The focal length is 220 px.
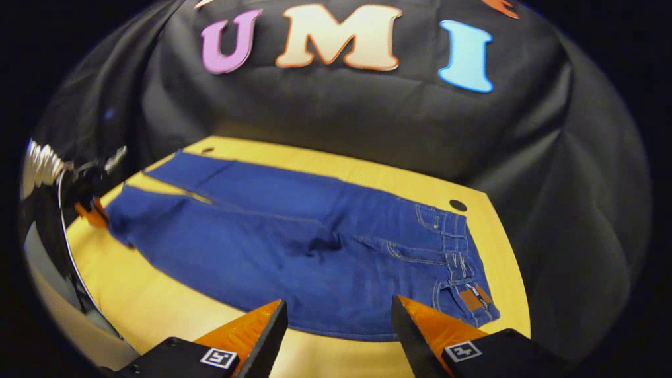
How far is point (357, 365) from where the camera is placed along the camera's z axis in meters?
0.170

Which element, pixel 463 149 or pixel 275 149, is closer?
pixel 463 149

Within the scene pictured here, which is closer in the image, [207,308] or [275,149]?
[207,308]

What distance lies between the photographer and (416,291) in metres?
0.272

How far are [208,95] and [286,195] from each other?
61.8 centimetres

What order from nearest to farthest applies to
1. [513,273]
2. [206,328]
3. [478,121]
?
[206,328] < [513,273] < [478,121]

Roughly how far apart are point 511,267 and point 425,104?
558 millimetres

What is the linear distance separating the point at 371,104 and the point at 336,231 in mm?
452

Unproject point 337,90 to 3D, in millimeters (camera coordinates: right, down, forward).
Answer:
(4, -348, 595)

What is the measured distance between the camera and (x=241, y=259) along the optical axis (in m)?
0.295

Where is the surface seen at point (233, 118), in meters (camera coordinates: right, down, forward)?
(-0.387, -0.315, 0.704)

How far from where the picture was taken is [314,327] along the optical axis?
214 millimetres

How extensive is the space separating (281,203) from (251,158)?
29.5cm

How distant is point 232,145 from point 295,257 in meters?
0.630

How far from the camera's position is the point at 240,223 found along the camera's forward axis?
1.221ft

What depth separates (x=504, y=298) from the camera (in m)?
0.254

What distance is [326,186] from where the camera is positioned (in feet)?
1.759

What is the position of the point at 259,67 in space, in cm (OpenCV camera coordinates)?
(-25.7, -48.0, 57.5)

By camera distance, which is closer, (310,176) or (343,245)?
(343,245)

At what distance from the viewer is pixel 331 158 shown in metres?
0.717

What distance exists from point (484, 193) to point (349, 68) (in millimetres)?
666

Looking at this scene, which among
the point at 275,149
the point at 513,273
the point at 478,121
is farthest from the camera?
the point at 275,149

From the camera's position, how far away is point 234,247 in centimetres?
31.4
